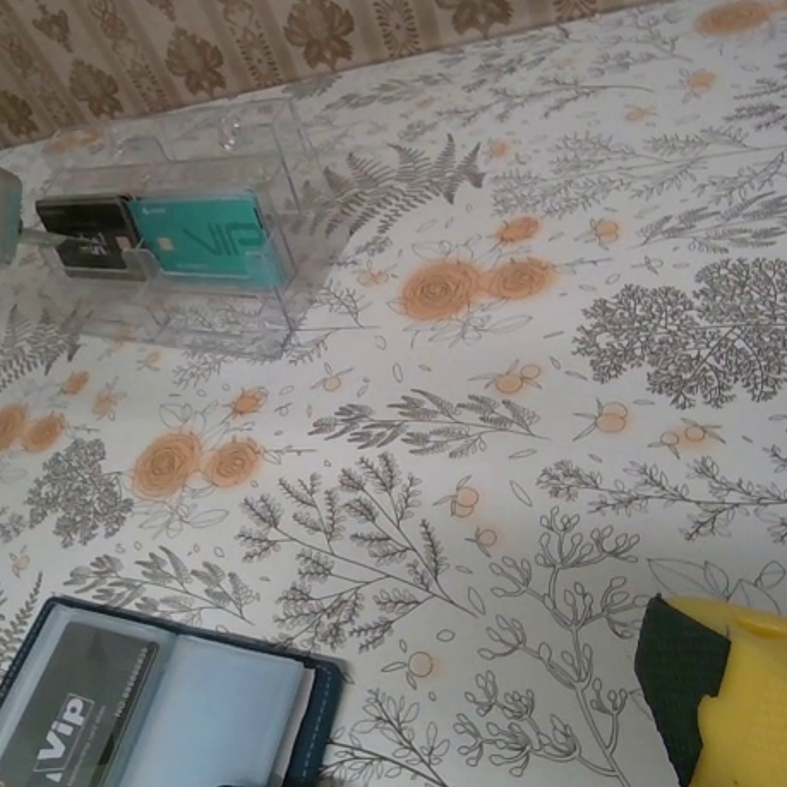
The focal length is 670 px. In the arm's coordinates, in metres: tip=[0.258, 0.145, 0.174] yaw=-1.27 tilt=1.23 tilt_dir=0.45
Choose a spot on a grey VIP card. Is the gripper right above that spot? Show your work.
Grey VIP card: pixel (78, 722)
Going straight down, the gripper lands: below the picture
Error right in the picture ≈ -0.161 m
Error up in the picture ≈ 0.049 m
Picture right, in the arm's axes = (cos(yaw), sin(yaw)) = (cos(-1.27), sin(-1.27)) = (0.296, -0.955)
Picture up, in the arm's axes = (-sin(yaw), cos(yaw)) = (0.955, 0.296)
Move = error right · picture right + error up · picture up = -0.161 · (0.296, -0.955) + 0.049 · (0.955, 0.296) = (-0.001, 0.168) m
New position = tip + move = (0.258, 0.145) + (-0.001, 0.168) = (0.257, 0.313) m
Length of the move = √((-0.001)² + 0.168²) = 0.168 m
Lined up (within 0.02 m)? 0.168 ≥ 0.02, so no
